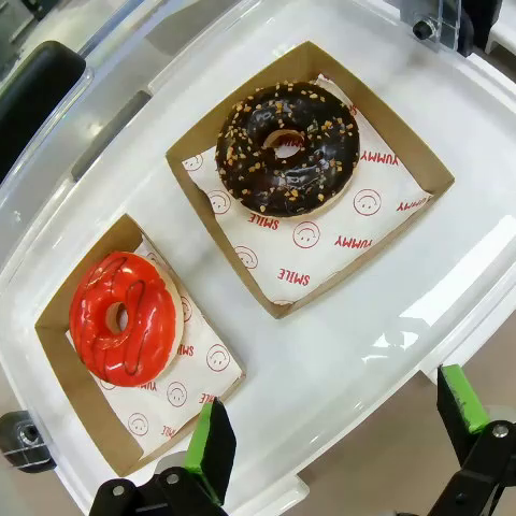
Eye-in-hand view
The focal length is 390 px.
Operator: Width across the brown cardboard box seen at (305, 61), please. A rough figure will do.
Robot: 0.14 m
Operator: Determine whether the chocolate sprinkled donut seen at (276, 187) is narrower than 0.05 m.
Robot: No
